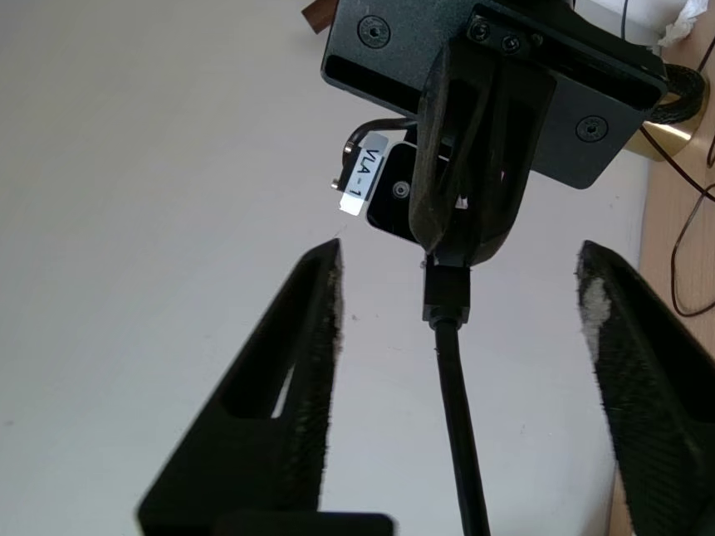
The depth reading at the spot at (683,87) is 62.6 cm.
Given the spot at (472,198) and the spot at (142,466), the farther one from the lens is the spot at (142,466).
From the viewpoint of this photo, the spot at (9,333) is 53.7 cm away.
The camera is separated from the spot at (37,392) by 52.0 cm.
